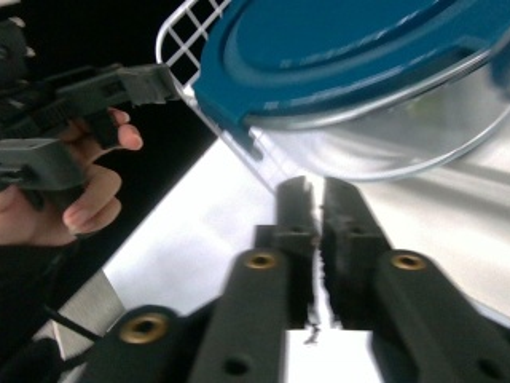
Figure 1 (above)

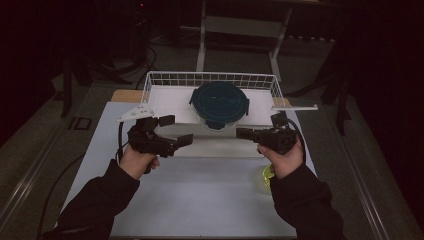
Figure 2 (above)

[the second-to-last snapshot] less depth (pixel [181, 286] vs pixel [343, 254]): pixel [343, 254]
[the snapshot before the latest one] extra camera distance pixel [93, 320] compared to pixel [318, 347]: 1248 mm
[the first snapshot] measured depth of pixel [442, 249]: 299 mm
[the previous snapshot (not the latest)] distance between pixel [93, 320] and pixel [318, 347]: 1524 mm
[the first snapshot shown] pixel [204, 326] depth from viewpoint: 64 mm
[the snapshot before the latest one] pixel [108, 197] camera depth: 265 mm
